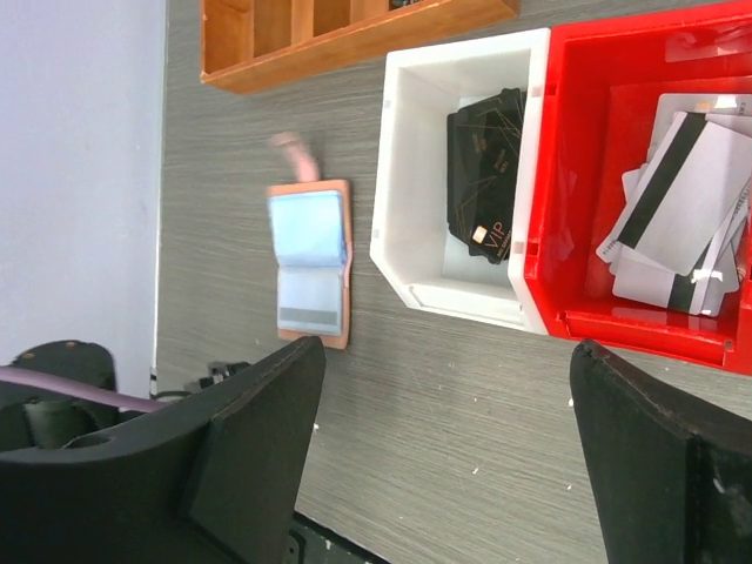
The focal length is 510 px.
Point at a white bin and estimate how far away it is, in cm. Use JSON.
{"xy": [447, 282], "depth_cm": 38.7}
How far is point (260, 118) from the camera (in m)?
0.547
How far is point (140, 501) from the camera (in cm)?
6.4
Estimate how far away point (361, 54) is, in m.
0.447
